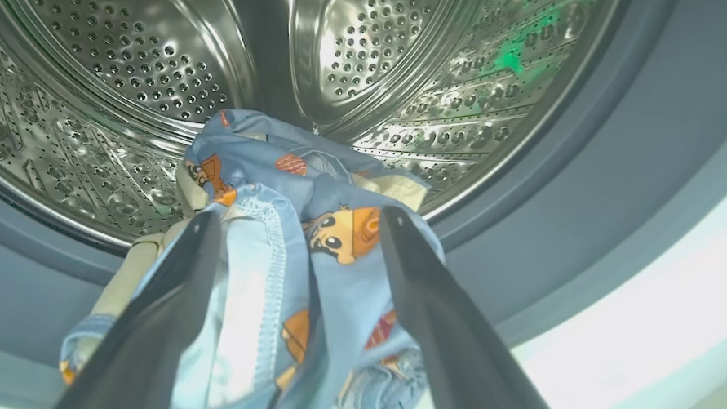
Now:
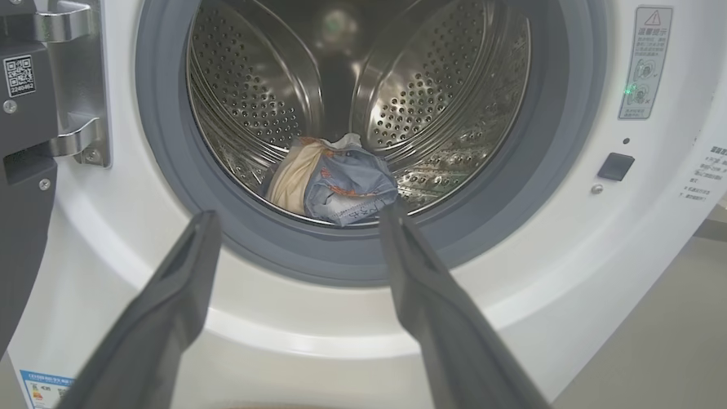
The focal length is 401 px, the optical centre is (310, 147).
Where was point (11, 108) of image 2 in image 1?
out of view
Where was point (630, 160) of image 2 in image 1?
out of view
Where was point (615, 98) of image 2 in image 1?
out of view
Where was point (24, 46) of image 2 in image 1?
out of view
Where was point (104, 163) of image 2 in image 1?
out of view
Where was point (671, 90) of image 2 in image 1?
out of view
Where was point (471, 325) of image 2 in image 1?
on the gripper
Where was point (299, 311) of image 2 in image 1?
out of view
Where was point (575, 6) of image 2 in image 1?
out of view
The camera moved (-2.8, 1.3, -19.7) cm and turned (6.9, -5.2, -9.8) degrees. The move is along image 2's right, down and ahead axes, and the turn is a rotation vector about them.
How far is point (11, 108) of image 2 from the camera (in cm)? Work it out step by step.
Same point in image 1: out of view, so can't triangulate
Depth by eye ≈ 20.2 cm
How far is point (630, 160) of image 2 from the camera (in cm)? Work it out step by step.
Same point in image 1: out of view, so can't triangulate
Depth by eye ≈ 30.0 cm
